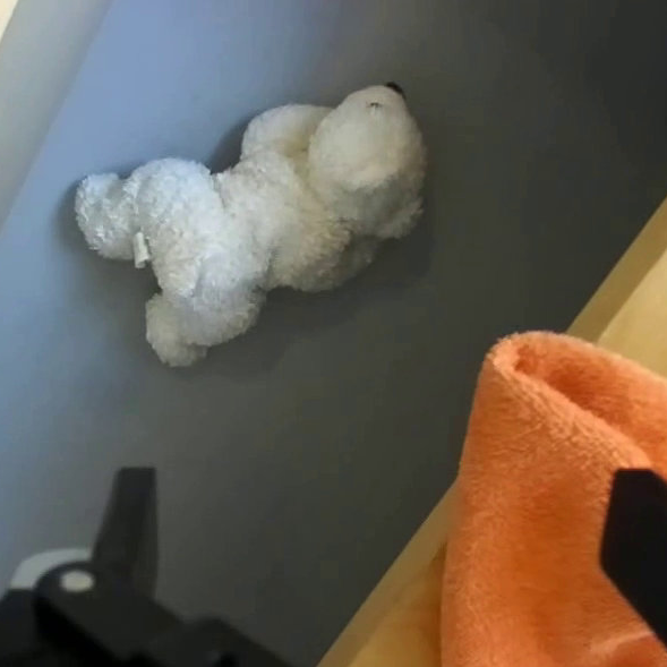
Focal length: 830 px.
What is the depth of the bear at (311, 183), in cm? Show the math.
True size ~ 15.8 cm
Edge pixels: (145, 267), (419, 130)
Apparent size = sqrt((419 - 145)**2 + (267 - 130)**2) = 306 px
Depth = focal length * true size / apparent size = 830 * 15.8 / 306 = 42.9 cm
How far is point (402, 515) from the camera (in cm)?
56.6
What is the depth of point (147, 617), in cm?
10.5
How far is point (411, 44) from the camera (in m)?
0.463
